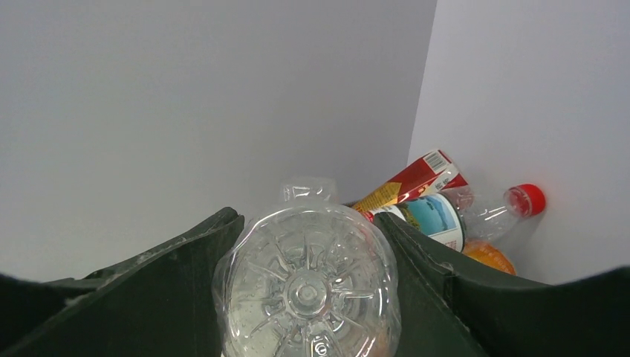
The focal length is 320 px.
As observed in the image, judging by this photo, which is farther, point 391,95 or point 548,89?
point 391,95

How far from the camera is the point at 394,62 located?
45.4cm

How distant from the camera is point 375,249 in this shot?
0.113 metres

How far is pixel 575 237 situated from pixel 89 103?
1.855 feet

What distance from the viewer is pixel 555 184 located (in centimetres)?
30.6

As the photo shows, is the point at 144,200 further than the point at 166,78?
Yes

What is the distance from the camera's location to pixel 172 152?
47.2cm

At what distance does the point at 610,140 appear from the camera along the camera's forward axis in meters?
0.258

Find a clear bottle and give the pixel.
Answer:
(308, 294)

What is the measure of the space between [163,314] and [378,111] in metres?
0.463

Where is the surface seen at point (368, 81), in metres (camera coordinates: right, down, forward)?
(0.082, -0.138, 0.462)

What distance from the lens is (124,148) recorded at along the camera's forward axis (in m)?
0.454

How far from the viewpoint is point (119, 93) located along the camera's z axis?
0.410 metres

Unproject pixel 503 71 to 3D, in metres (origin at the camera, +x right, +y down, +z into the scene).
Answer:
(0.207, -0.114, 0.344)

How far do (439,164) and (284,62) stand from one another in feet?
0.782

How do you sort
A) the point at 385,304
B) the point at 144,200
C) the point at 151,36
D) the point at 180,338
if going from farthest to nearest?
the point at 144,200
the point at 151,36
the point at 385,304
the point at 180,338

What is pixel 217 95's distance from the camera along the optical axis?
0.435 m

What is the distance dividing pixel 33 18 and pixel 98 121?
0.127m
